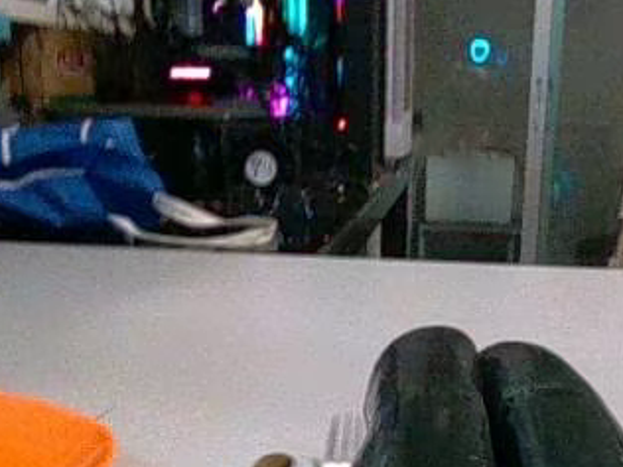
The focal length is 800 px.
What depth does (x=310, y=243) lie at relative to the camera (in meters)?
0.962

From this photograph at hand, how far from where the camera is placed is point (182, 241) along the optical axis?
0.906m

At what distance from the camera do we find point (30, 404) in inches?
16.05

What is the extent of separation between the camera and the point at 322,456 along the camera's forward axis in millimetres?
364

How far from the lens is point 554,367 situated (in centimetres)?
8.2

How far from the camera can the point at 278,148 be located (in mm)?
1124

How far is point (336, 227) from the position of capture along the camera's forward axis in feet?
3.391

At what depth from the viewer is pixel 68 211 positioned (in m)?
0.921

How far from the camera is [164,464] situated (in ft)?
1.201
